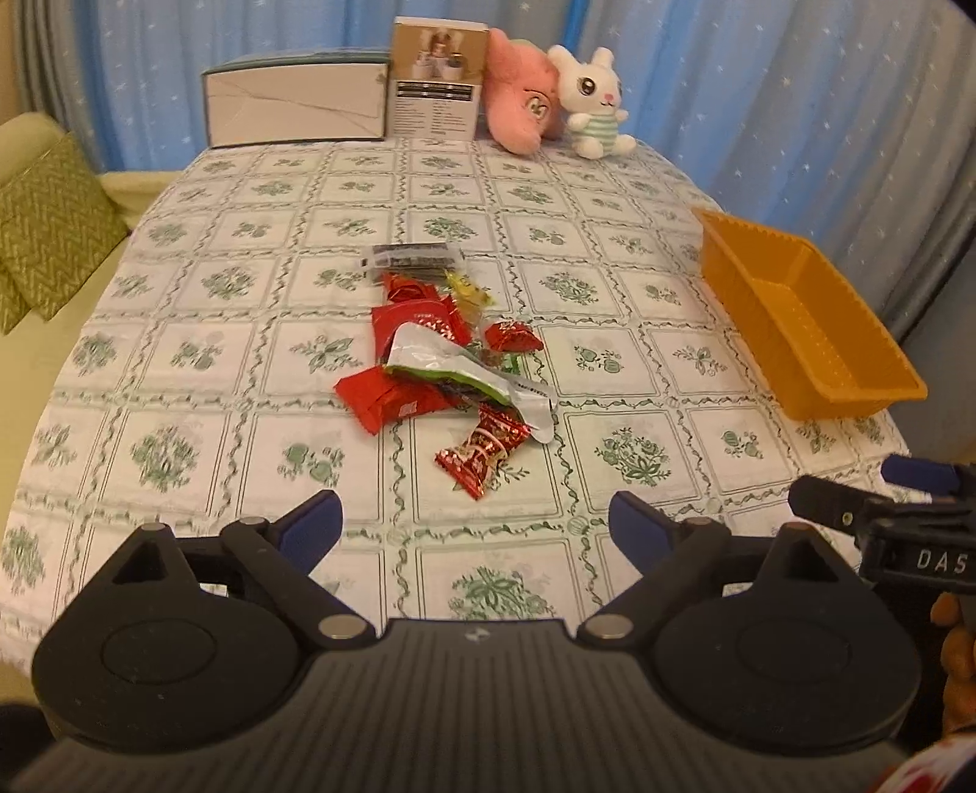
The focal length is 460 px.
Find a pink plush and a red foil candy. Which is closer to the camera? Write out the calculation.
Pink plush: pixel (520, 75), depth ≈ 56.8 cm
Red foil candy: pixel (473, 463), depth ≈ 25.4 cm
Comparison: 25.4 < 56.8
Closer to the camera: red foil candy
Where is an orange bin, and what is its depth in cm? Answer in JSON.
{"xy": [821, 348], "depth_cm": 41.3}
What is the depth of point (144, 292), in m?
0.322
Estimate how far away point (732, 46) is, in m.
0.632
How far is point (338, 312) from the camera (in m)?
0.338
